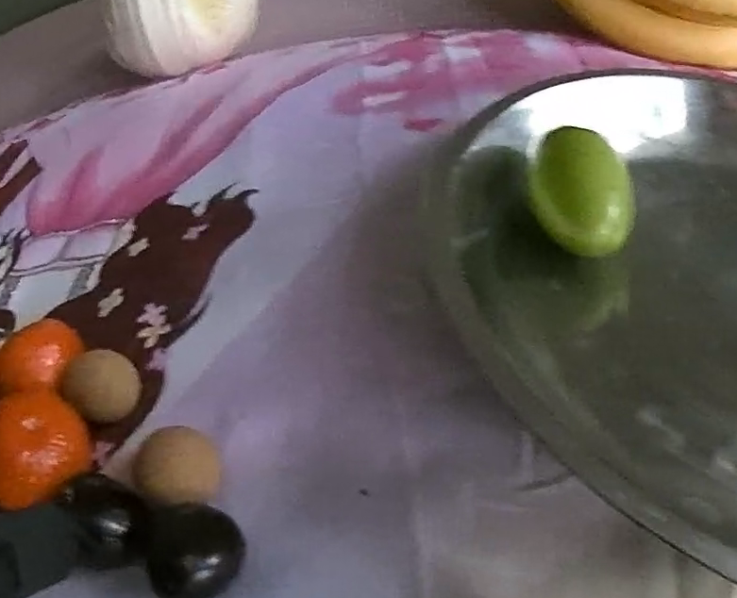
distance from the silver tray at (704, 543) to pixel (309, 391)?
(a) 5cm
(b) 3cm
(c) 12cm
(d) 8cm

c

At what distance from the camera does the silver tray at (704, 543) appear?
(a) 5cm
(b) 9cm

b

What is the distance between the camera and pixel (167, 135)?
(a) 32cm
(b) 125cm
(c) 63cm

a

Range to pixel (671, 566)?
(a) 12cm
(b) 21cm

a

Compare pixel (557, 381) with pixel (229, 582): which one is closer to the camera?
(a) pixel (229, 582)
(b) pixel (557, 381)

a

